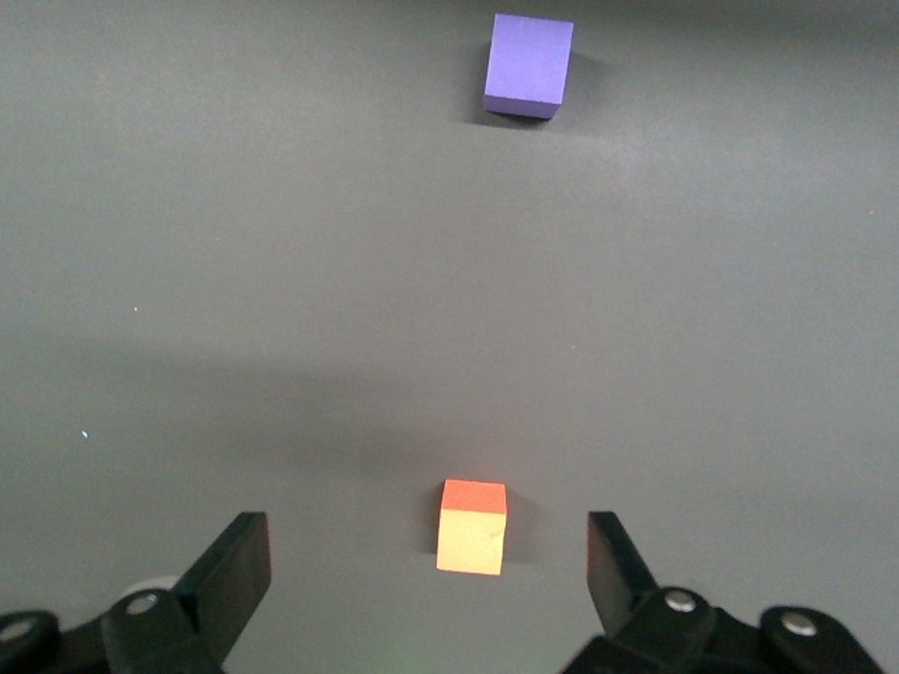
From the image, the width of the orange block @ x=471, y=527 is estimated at 6.0 cm.
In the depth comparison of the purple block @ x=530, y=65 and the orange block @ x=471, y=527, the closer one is the purple block.
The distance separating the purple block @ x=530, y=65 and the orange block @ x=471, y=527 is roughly 39.2 cm.
